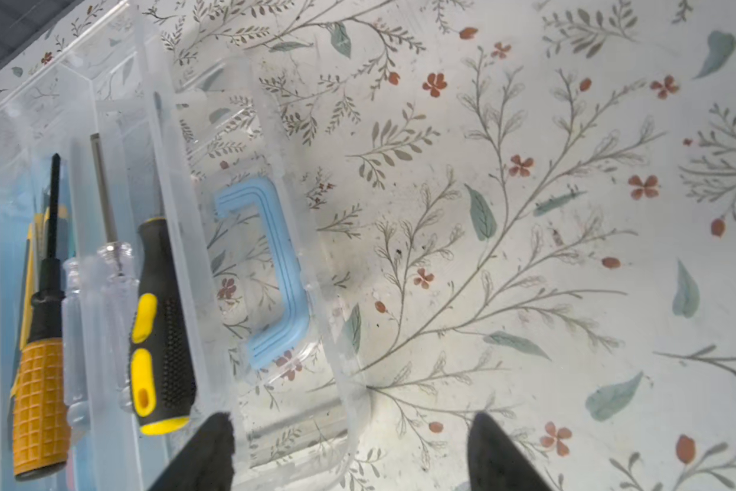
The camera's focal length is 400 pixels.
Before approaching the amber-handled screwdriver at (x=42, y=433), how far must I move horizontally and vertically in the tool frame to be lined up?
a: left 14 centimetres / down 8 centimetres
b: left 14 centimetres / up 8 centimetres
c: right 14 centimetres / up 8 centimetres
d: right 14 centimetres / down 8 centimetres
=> a: left 14 centimetres / down 8 centimetres
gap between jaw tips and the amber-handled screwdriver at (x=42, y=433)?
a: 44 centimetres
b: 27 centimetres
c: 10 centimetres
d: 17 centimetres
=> d: 17 centimetres
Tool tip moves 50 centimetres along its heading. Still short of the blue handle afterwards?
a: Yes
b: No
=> b: No
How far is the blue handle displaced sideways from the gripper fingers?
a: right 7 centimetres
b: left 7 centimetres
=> b: left 7 centimetres
